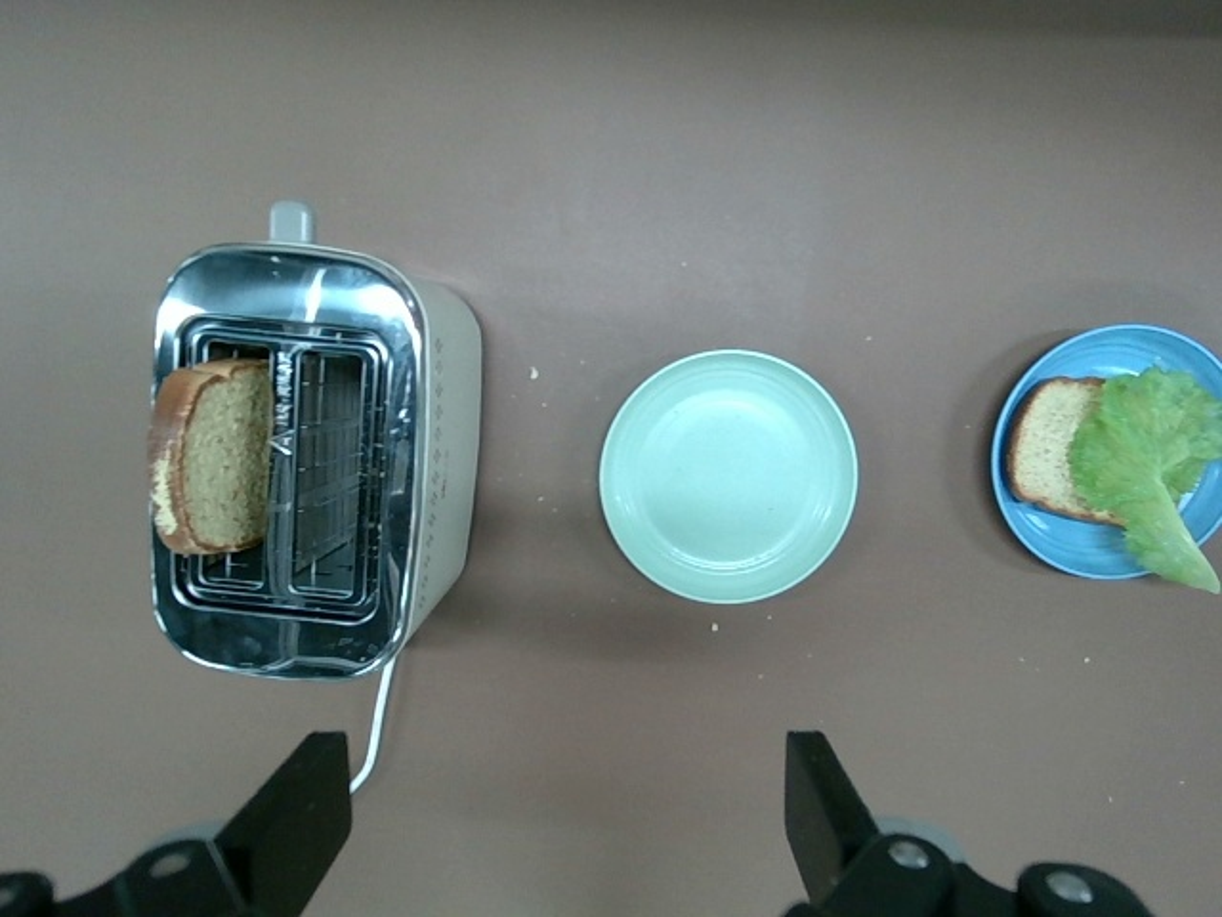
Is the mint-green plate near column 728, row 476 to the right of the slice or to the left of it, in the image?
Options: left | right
right
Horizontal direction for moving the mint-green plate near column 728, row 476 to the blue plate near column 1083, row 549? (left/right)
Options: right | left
right
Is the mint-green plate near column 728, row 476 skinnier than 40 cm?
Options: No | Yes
Yes
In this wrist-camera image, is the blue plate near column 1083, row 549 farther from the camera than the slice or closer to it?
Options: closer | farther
farther
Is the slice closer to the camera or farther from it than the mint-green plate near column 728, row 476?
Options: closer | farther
closer
